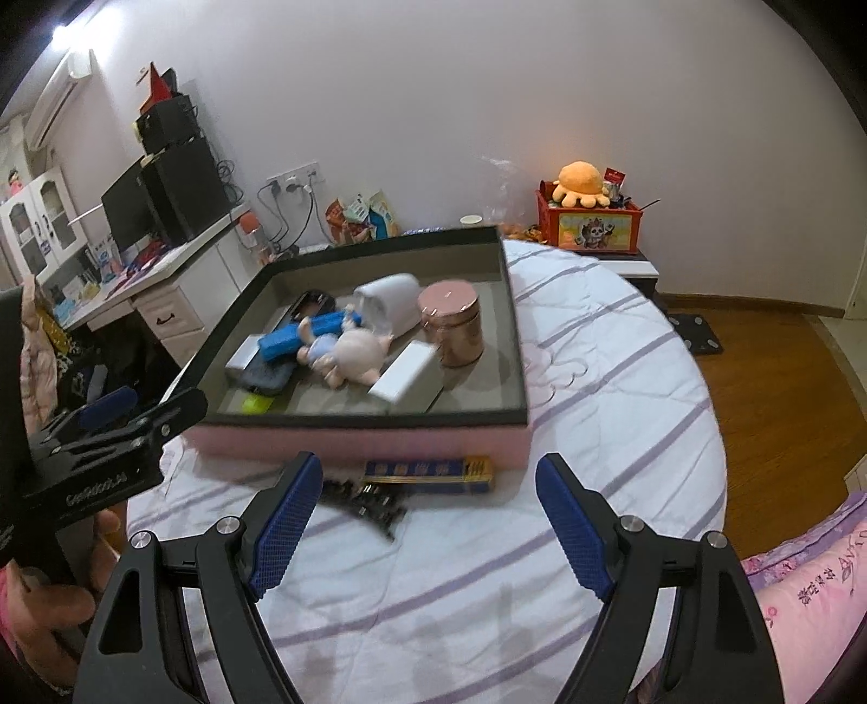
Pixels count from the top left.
Sorting items by how far they are from the camera, farthest first, does the orange plush at [579, 184] come after the copper jar at [447, 304]?

no

Of the two ends of the x-interval covering the orange plush at [579, 184] and the copper jar at [447, 304], which, right or left, is set by the copper jar at [447, 304]?

left

In a depth map from this camera where larger values mean farther, would the orange plush at [579, 184] have a smaller value than the copper jar at [447, 304]?

no

Which should you avoid if you want the smaller object, the orange plush at [579, 184] or the copper jar at [447, 304]?

the orange plush

If the image centre were the origin and the x-axis pointed right, would the orange plush at [579, 184]'s x value be positive or negative?

positive

